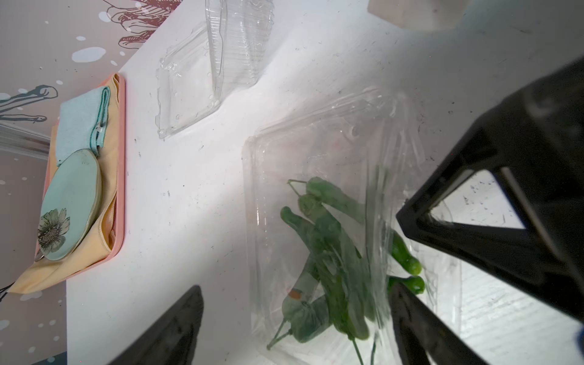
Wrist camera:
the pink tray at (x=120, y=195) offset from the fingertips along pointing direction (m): 0.24
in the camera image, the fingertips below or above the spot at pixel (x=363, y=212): below
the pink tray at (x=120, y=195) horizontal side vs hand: left
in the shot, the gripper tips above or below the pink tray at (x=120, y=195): below
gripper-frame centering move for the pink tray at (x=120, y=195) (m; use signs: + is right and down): -0.30, 0.10
